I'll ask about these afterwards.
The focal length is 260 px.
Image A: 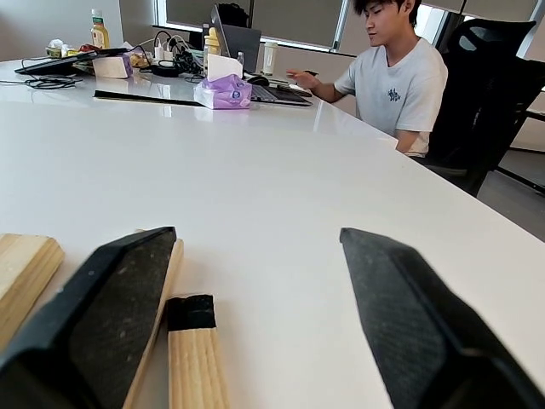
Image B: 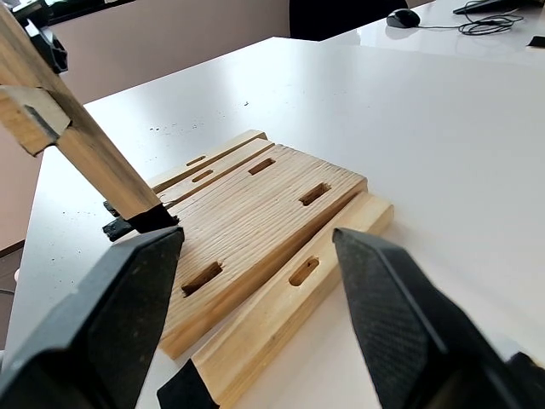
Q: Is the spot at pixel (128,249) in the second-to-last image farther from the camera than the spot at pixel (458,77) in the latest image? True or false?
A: False.
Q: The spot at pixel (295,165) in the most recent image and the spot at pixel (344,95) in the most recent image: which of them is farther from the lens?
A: The spot at pixel (344,95) in the most recent image.
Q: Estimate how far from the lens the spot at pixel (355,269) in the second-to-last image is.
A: 90 millimetres.
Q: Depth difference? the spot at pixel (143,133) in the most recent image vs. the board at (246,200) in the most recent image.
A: 245 millimetres.
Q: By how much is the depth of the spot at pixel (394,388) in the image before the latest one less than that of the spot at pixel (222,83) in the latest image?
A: 555 millimetres.
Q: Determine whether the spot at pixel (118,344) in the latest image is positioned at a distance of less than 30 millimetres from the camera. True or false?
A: False.
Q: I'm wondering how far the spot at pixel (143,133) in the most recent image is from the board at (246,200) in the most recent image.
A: 361 millimetres.
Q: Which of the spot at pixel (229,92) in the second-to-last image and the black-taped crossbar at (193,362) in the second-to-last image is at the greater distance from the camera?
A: The spot at pixel (229,92) in the second-to-last image.
